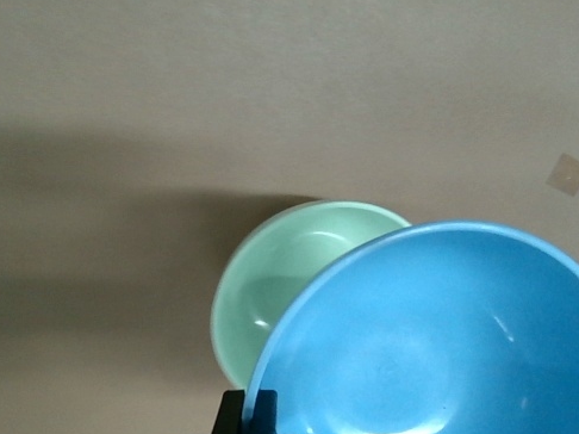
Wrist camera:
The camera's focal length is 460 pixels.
What's the distance to the point at column 137, row 16 from the camera position?
A) 24.1 centimeters B) 13.8 centimeters
Answer: A
depth from camera for the point at column 570, row 247
A) 35.3 centimeters B) 56.9 centimeters C) 91.8 centimeters
Answer: A
distance from camera to the blue bowl near column 454, row 369?
A) 18.1 centimeters B) 11.0 centimeters
Answer: A
Which object has the greater depth, the green bowl near column 293, row 279 or the point at column 561, row 292?
A) the point at column 561, row 292 B) the green bowl near column 293, row 279
Answer: B
